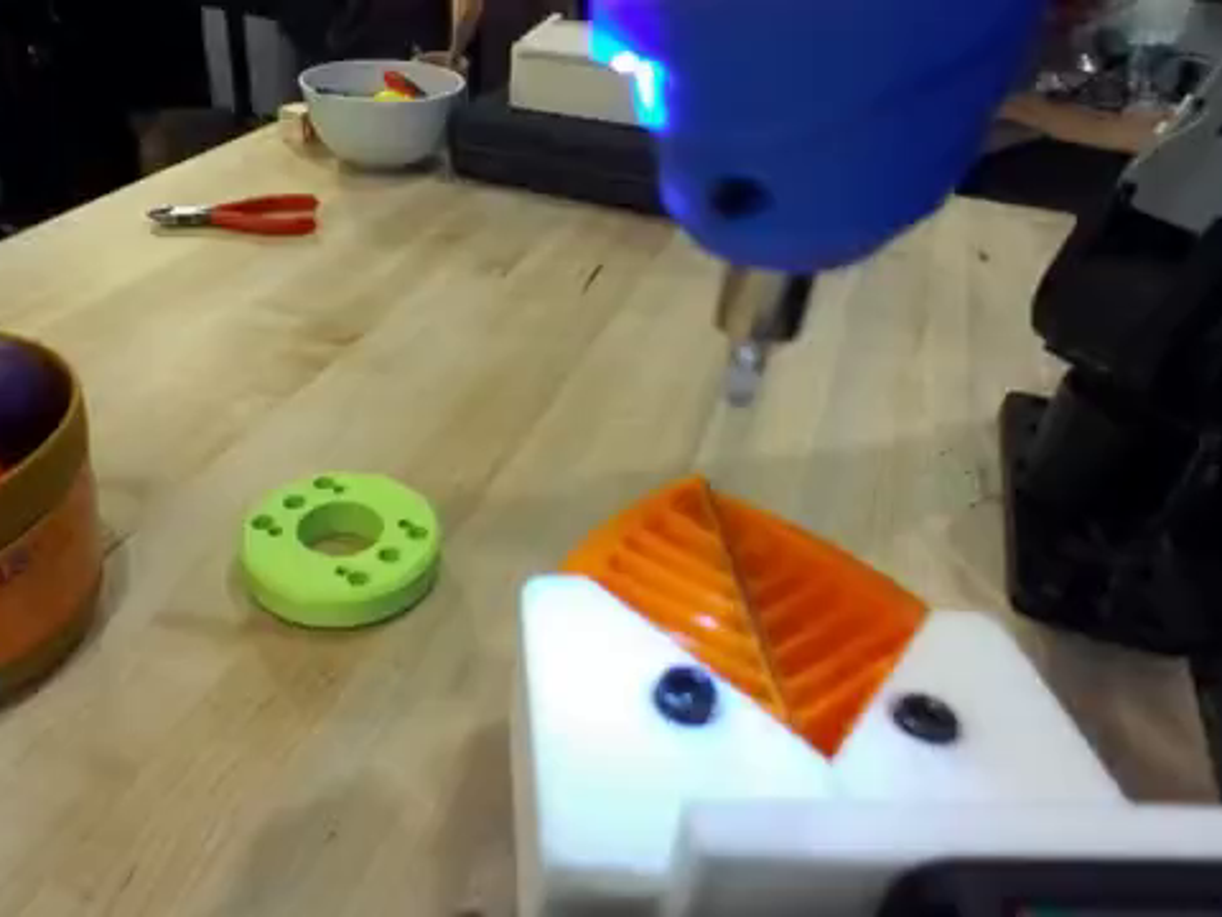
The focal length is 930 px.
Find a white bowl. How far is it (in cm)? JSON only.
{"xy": [378, 108], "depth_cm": 79.3}
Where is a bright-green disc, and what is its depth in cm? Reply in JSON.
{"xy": [339, 546], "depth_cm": 42.3}
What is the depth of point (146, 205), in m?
0.77
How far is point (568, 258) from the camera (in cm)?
71.5
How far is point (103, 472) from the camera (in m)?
0.47
